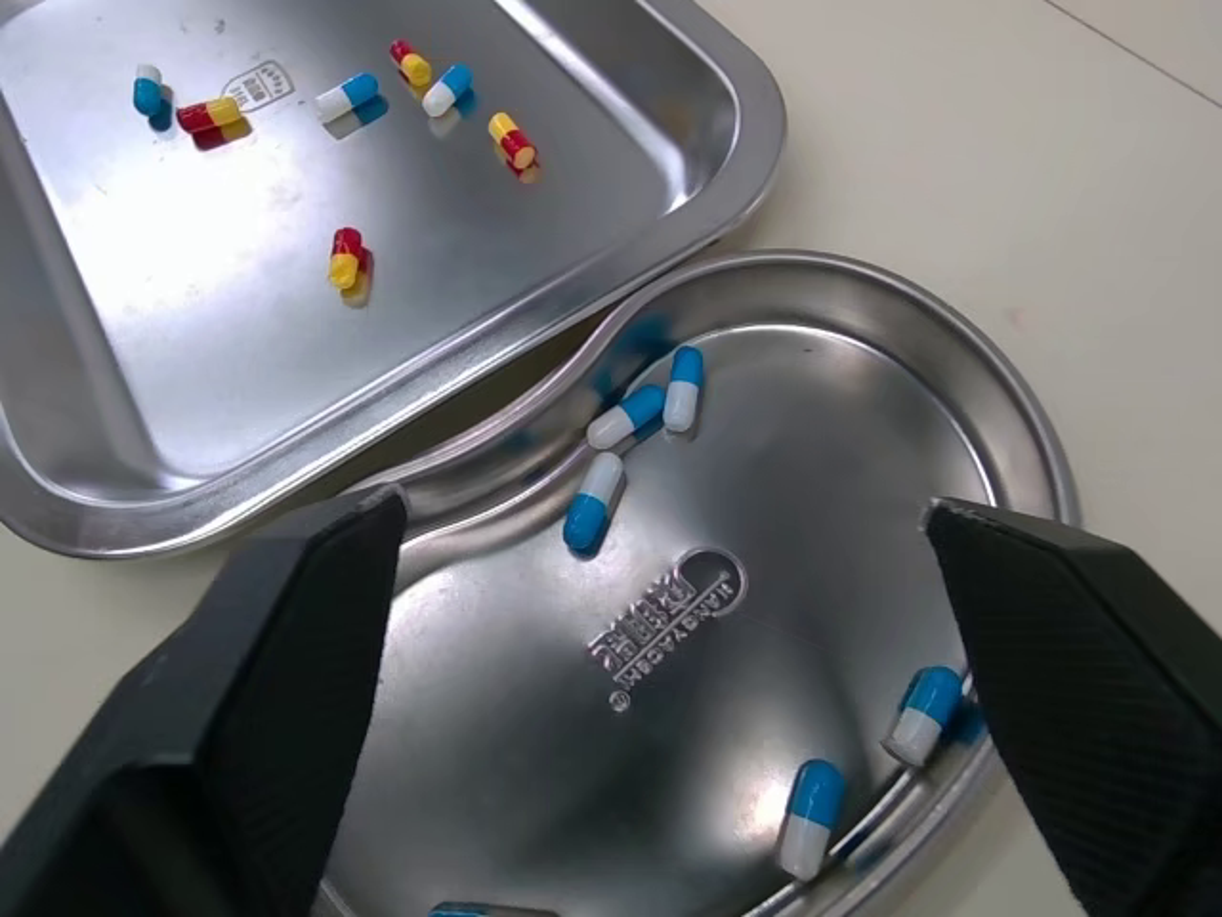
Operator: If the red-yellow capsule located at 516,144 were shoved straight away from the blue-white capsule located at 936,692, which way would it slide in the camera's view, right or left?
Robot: left
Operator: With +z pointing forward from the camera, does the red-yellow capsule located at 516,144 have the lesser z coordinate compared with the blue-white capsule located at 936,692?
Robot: no
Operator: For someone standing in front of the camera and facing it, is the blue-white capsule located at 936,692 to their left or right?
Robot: left
